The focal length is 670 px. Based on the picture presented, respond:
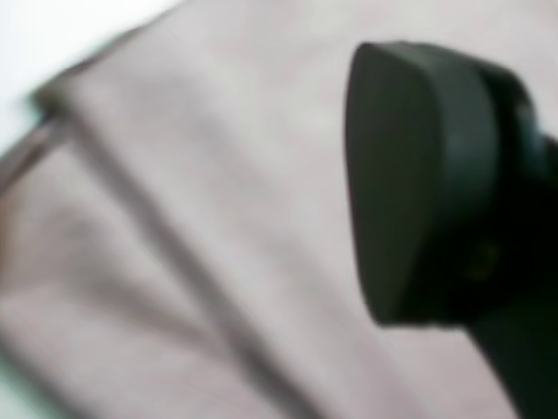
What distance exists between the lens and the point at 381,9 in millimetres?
276

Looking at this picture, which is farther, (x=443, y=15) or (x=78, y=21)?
(x=443, y=15)

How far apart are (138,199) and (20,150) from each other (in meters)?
0.042

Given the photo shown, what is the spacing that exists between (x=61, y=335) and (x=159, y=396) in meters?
0.039

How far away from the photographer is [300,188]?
0.252 m

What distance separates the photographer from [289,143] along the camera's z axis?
24.9 cm

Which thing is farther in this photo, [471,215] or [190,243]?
[190,243]

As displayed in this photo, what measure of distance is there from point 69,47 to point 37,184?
4.4 centimetres

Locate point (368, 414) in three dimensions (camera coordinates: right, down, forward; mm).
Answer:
(32, 76, 269)

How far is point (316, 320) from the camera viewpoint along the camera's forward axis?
25.5cm

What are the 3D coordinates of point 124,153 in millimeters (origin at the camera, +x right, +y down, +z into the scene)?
(-50, -18, 210)

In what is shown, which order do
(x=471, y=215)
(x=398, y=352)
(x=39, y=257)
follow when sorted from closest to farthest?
(x=471, y=215)
(x=39, y=257)
(x=398, y=352)

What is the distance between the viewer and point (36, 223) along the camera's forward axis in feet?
0.633

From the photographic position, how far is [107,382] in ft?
0.680

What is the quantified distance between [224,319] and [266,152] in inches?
2.37

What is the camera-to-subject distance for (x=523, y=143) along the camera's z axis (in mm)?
76

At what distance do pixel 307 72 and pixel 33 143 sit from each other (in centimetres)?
11.0

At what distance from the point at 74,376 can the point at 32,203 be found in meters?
0.053

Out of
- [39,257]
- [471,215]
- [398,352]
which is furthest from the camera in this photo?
[398,352]

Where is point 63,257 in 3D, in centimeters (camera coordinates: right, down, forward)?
(-6.6, 1.5, 19.8)

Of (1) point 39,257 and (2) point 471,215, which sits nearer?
(2) point 471,215

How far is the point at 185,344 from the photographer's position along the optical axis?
0.732 feet

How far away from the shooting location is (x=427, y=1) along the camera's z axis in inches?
11.54
